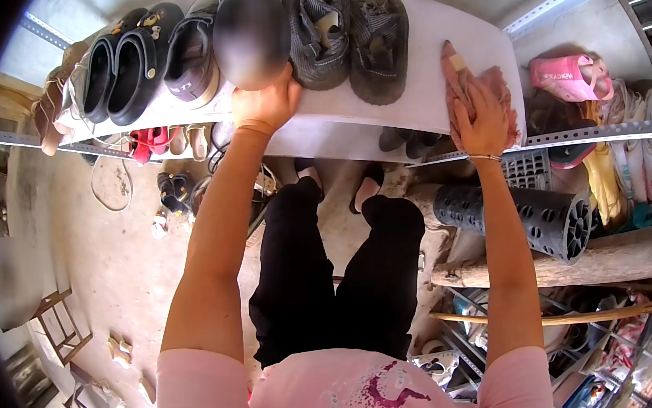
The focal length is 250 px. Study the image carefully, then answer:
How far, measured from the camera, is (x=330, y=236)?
1.01m

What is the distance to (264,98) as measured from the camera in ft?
0.98

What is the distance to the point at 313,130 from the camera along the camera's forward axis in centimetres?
83.0

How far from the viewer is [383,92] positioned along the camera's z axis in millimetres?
309

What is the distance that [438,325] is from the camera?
1126mm

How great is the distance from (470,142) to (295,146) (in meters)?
0.61

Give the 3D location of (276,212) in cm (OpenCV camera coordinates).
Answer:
(-11.7, 1.9, 56.9)

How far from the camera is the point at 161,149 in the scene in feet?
2.52

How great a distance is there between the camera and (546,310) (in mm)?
768

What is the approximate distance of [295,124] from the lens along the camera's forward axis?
836mm

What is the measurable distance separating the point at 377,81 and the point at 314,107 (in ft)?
0.33

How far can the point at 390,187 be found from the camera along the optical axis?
3.279 feet

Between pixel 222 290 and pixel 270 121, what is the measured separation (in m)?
0.23

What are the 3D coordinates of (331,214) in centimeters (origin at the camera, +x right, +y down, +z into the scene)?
(2.2, 4.2, 102.2)

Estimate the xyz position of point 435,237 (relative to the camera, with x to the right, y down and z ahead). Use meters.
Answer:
(0.528, 0.165, 1.103)

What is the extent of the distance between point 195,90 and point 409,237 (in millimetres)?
541

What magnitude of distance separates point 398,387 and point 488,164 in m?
0.35
